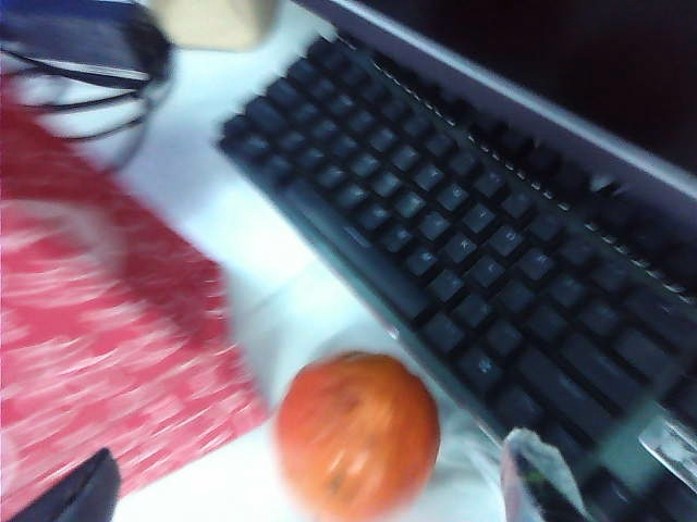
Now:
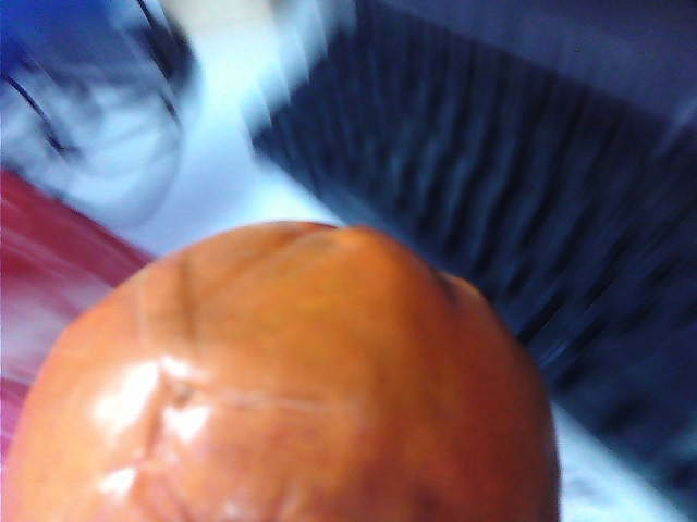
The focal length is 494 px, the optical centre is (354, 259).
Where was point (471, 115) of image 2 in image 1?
[429, 140]
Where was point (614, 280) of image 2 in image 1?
[540, 302]
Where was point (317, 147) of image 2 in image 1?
[283, 151]
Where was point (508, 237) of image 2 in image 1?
[452, 255]
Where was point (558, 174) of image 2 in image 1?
[500, 203]
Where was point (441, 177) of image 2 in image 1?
[397, 194]
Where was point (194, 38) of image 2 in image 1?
[168, 27]
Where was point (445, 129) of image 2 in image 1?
[405, 150]
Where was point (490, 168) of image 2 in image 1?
[442, 190]
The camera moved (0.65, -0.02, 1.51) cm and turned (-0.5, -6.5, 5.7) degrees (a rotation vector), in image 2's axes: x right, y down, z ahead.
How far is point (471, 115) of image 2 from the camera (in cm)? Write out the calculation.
Match in image 1: (429, 140)
Lens distortion: small
Without the rotation = (429, 140) rotated by (0.5, 6.5, -5.7) degrees = (475, 123)
Shift in y = 123 - 115 = 8 px, too small to triangulate
Depth ~ 27.0 cm
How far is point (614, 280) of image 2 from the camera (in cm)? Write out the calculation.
Match in image 1: (540, 302)
Lens distortion: small
Without the rotation = (540, 302) rotated by (0.5, 6.5, -5.7) degrees = (610, 277)
Shift in x = 610 - 614 = -4 px, too small to triangulate
Depth ~ 22.8 cm
